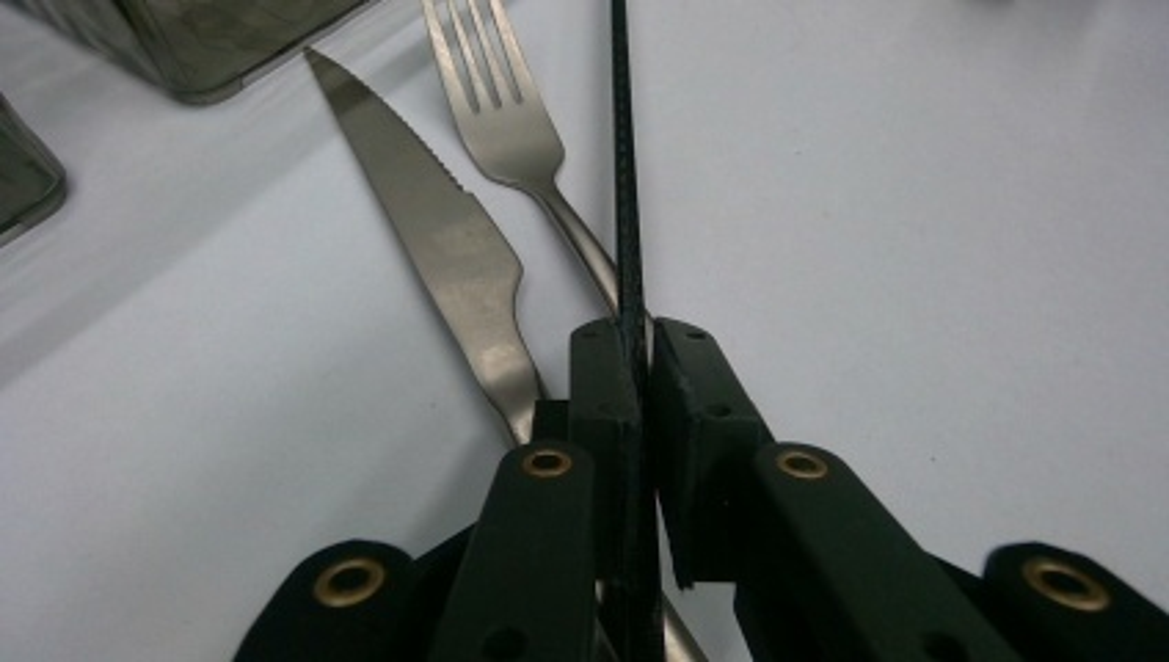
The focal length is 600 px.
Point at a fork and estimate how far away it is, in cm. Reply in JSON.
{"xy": [505, 111], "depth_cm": 15.6}
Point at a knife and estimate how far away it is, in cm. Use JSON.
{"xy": [442, 263], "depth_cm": 13.1}
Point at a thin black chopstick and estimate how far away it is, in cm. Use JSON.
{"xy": [624, 164], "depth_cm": 14.4}
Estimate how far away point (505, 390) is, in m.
0.115
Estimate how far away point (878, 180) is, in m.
0.161
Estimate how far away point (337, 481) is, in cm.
10.8
